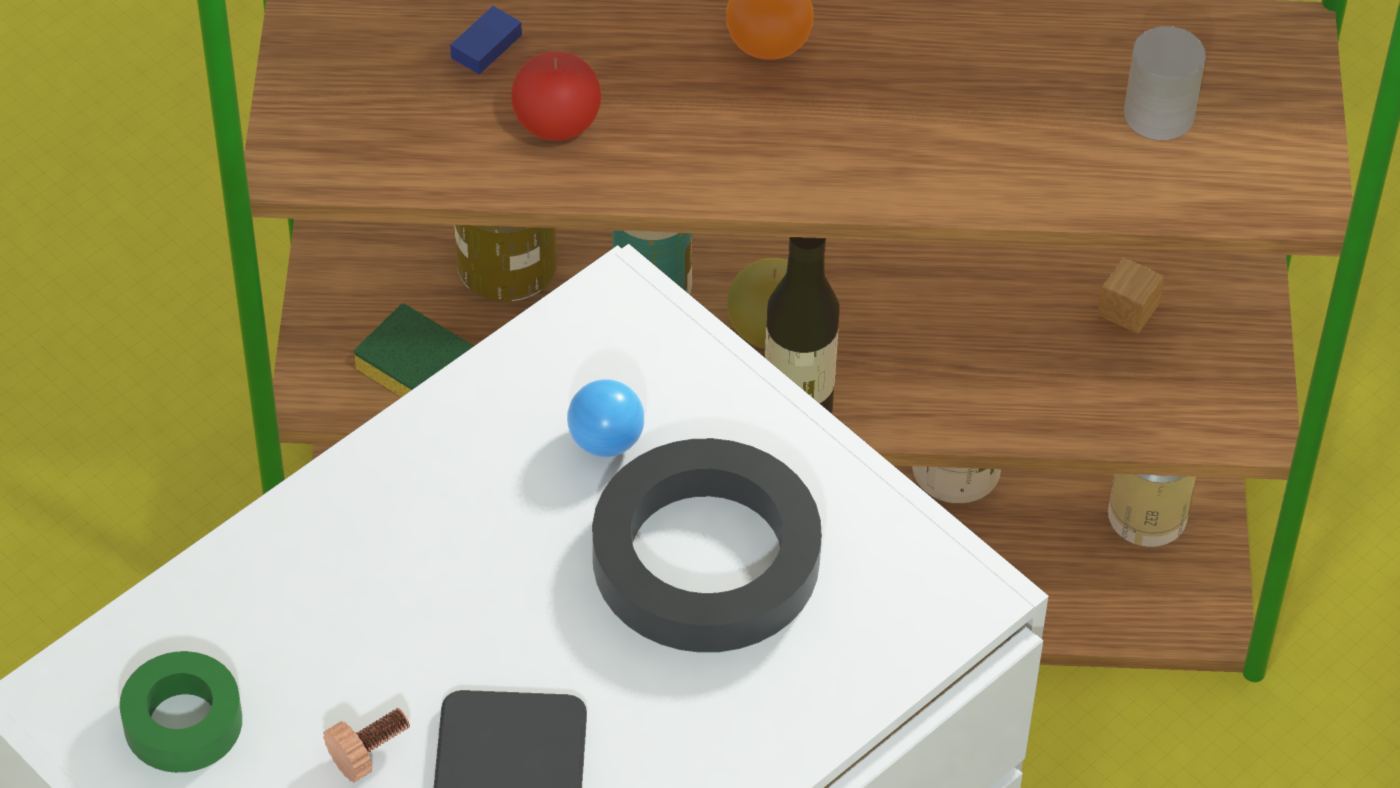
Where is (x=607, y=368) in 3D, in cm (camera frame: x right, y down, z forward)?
(-4.8, -1.3, 196.2)

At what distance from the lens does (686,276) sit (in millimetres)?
3248

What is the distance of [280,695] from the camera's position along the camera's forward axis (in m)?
1.836

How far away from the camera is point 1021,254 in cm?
333.1

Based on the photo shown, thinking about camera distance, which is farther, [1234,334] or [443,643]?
[1234,334]

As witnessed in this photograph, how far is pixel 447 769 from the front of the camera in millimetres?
1802

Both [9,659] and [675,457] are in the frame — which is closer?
[675,457]

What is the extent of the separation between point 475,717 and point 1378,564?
185.4 centimetres

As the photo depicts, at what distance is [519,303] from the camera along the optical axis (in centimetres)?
328.8

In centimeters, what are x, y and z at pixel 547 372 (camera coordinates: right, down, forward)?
(-8.0, -1.1, 196.0)

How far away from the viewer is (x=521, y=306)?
3286 mm

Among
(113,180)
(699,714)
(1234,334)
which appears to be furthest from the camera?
(113,180)

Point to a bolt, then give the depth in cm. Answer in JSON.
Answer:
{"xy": [362, 742], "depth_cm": 178.9}

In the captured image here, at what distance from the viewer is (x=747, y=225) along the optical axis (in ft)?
9.725

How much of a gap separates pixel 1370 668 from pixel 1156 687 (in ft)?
0.655

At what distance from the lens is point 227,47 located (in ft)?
9.229

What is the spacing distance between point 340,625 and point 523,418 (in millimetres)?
156

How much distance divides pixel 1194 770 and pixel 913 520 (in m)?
1.535
